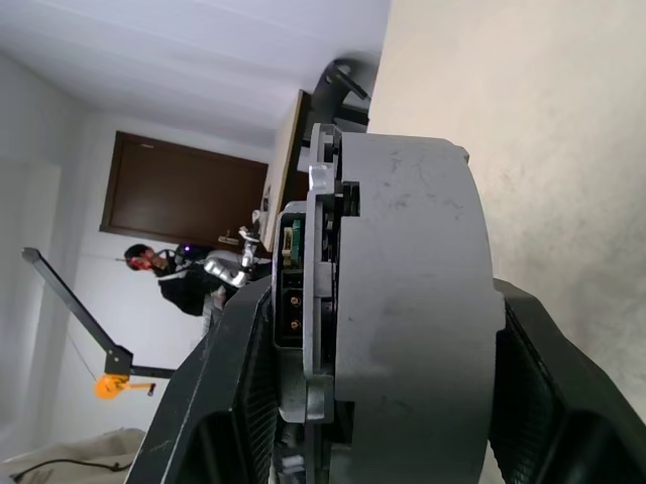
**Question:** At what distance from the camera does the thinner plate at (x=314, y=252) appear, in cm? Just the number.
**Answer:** 7.2

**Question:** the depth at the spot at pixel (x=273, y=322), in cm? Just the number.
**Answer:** 7.5

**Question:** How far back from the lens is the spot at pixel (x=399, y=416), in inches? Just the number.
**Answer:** 2.5

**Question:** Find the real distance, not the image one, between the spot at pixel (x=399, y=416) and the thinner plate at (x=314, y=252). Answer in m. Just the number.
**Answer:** 0.031

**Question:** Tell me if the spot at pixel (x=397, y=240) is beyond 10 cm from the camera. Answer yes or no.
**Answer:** no

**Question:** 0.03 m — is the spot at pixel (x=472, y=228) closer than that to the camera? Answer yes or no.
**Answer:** no

